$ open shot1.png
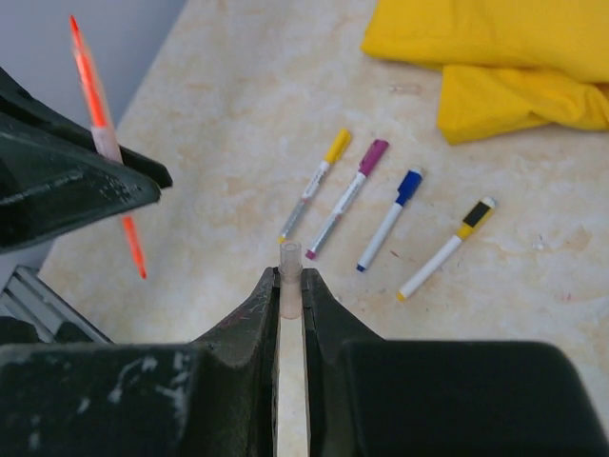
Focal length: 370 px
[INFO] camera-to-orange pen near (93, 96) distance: 7 in
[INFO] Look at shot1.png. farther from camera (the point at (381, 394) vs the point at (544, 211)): the point at (544, 211)
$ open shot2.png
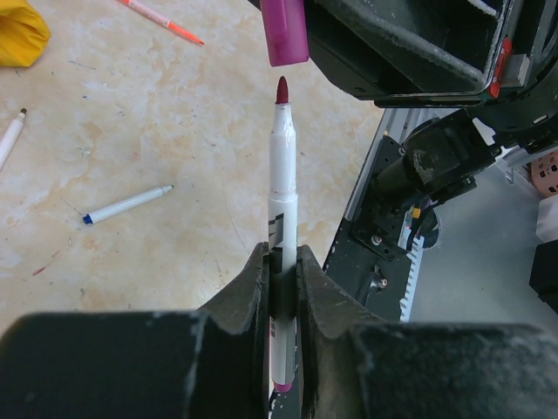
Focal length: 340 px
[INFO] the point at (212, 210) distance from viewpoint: 14 in
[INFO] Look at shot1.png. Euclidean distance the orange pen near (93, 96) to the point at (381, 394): 7 in
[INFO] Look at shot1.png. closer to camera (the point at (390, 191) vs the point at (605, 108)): the point at (605, 108)
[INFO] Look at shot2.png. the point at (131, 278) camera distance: 12 in
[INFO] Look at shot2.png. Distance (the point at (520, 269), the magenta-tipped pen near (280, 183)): 25 in
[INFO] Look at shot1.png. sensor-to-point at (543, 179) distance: 12 in
